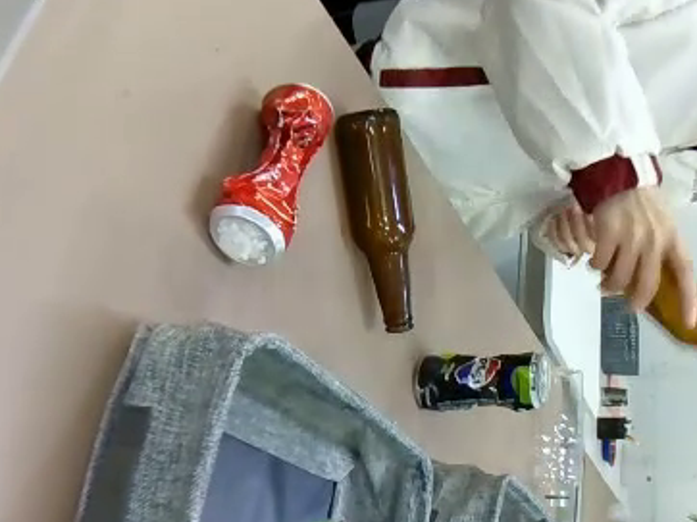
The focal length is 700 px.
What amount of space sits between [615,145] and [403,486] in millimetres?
364

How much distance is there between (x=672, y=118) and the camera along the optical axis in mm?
791

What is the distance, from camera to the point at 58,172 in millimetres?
341

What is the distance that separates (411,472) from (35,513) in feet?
1.021

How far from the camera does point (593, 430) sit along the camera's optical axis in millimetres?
2041

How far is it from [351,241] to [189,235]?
20.8 centimetres

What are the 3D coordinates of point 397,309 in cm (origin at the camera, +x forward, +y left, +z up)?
(60.3, -4.2, -4.1)

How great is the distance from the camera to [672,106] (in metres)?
0.778

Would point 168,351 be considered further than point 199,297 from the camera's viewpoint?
No

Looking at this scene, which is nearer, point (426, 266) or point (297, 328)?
point (297, 328)

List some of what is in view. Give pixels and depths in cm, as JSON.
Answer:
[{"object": "black can", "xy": [480, 380], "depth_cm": 66.8}, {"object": "red can", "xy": [270, 170], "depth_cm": 44.4}]

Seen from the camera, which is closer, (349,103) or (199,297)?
(199,297)

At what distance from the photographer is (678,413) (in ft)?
11.036

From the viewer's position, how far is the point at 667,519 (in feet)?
10.262

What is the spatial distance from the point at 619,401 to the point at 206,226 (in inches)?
86.34

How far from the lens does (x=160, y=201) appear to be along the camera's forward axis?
0.406 meters

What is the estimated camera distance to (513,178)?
876 millimetres

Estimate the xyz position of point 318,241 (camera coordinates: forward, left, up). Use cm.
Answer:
(55.9, 2.4, 1.6)
